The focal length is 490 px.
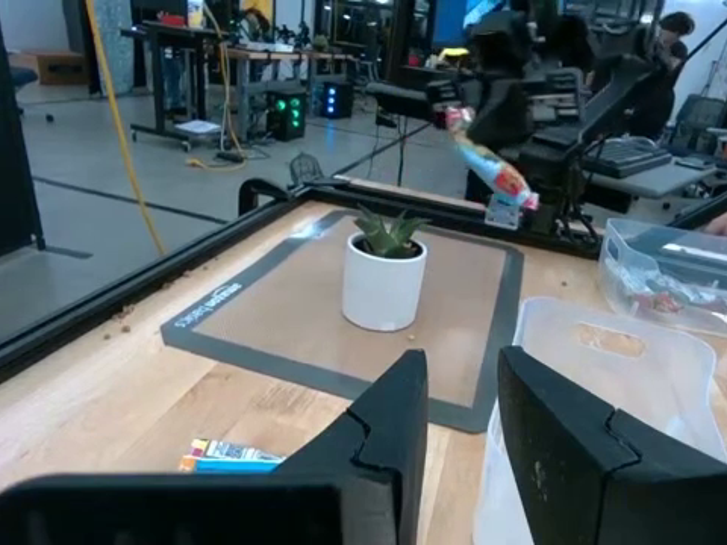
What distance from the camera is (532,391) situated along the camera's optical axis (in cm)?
8.1

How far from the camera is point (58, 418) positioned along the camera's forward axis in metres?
0.333

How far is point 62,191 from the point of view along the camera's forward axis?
3.082 meters

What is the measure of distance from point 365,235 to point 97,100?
5.879m

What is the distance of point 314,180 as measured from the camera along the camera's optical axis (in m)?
0.850

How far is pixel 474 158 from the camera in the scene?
50.4 cm

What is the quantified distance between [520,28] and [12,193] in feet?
8.007

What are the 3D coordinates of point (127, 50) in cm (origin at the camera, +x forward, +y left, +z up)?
(473.2, 214.8, 203.8)

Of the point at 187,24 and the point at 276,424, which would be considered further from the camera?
the point at 187,24

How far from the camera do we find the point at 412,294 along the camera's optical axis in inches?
18.14

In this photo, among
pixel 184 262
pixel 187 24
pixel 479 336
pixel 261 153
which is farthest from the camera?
pixel 261 153

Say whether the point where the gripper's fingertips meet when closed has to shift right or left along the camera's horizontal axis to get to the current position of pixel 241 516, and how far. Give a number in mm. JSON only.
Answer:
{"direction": "left", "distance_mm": 30}

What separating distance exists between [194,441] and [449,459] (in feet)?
0.541

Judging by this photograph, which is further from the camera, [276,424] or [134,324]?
[134,324]

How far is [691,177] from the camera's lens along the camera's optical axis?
1.071 metres

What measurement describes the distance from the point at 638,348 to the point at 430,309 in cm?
20.4

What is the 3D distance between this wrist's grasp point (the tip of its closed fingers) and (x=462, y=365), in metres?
0.330

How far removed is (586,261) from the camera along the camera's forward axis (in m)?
0.688

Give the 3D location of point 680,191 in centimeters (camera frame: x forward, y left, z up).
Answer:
(102.1, -70.4, 18.1)

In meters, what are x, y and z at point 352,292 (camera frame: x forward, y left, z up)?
(0.463, 0.010, -0.019)

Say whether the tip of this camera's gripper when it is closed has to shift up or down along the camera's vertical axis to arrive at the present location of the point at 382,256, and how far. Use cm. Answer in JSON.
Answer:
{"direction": "up", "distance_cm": 3.5}

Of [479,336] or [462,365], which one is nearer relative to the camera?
[462,365]

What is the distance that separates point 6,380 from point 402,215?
0.523m

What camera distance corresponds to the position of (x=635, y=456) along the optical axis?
57mm

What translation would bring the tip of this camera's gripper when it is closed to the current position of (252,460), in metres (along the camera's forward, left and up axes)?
(0.182, 0.085, -0.089)

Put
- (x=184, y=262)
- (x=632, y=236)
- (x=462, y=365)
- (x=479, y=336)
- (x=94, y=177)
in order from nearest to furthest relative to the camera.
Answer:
1. (x=462, y=365)
2. (x=479, y=336)
3. (x=184, y=262)
4. (x=632, y=236)
5. (x=94, y=177)

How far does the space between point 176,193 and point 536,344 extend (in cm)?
318.2
